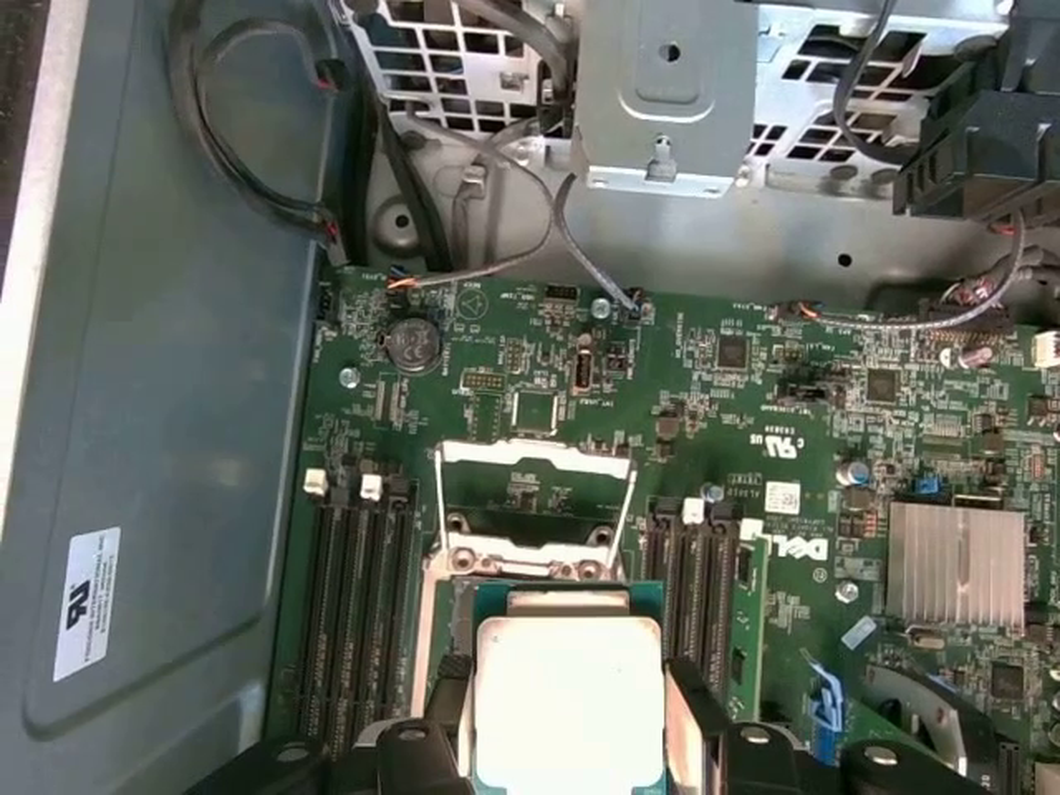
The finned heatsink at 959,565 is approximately 4.6 cm in width.
